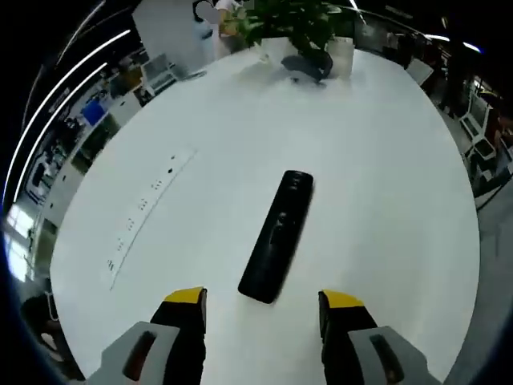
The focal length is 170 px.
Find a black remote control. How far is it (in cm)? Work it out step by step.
Location: (277, 237)
Edge pixels: (261, 228), (297, 243)
Apparent size = sqrt((297 - 261)**2 + (243 - 228)**2) = 39 px
True size ~ 4.2 cm
Depth = focal length * true size / apparent size = 170 * 4.2 / 39 = 18.3 cm
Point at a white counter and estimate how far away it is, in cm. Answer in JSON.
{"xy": [385, 176], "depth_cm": 19.7}
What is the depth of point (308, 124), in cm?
26.3
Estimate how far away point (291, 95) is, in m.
0.32
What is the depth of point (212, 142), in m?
0.28
